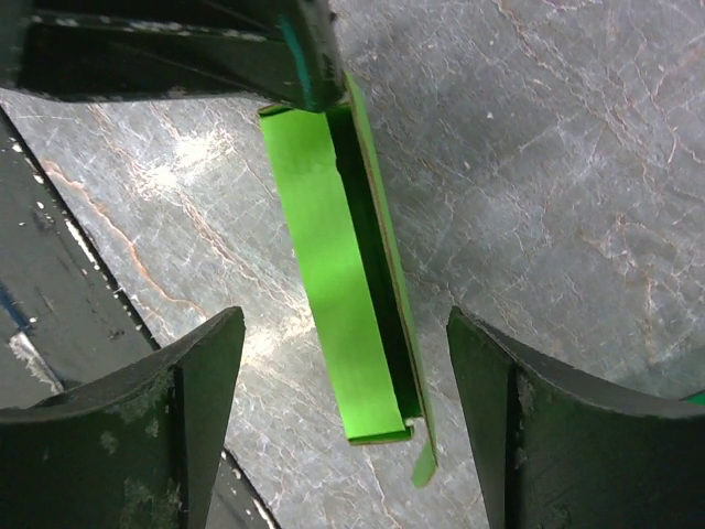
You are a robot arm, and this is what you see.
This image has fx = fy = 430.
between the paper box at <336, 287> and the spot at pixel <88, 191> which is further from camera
spot at pixel <88, 191>
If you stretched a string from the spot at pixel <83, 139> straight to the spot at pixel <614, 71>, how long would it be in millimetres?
271
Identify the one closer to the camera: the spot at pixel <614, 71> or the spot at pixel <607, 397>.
spot at pixel <607, 397>
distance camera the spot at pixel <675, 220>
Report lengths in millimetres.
219
